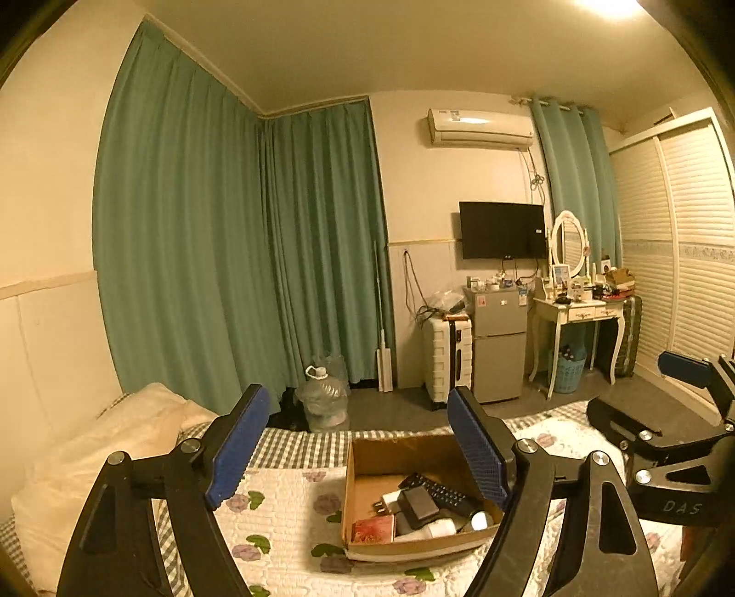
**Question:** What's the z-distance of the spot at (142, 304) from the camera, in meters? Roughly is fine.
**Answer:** About 0.92m.

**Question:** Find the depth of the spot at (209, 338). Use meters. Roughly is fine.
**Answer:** The depth is 1.32m.

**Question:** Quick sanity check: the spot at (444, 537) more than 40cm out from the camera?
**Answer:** no

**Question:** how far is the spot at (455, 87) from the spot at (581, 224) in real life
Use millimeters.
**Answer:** approx 1551mm

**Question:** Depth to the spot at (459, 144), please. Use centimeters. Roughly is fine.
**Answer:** Estimated at 185cm.

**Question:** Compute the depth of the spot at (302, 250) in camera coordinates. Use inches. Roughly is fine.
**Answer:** Around 87in.

